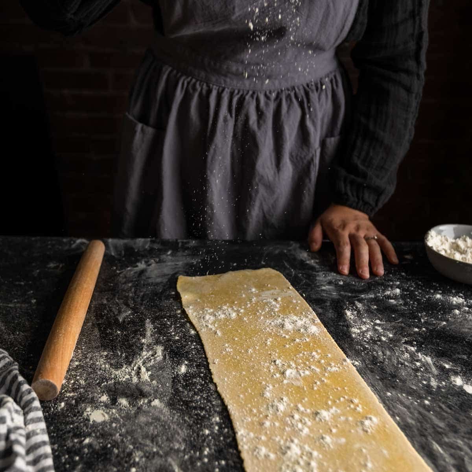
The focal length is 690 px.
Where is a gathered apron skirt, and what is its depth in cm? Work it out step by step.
Pixel: (228, 148)
Edges: (117, 172), (347, 122)
Size in the image = √((347 - 117)² + (172 - 122)²) = 235 px
Real size ≈ 49.1 cm
Distance from the camera = focal length × real size / size in the image = 690 × 49.1 / 235 = 144.2 cm
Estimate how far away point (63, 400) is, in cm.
99.3
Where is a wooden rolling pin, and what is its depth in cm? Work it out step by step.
Pixel: (68, 325)
Edges: (41, 398), (97, 241)
Size in the image = √((97 - 41)² + (398 - 241)²) = 167 px
Real size ≈ 26.1 cm
Distance from the camera = focal length × real size / size in the image = 690 × 26.1 / 167 = 107.8 cm
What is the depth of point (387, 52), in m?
1.377
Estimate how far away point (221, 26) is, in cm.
128.5
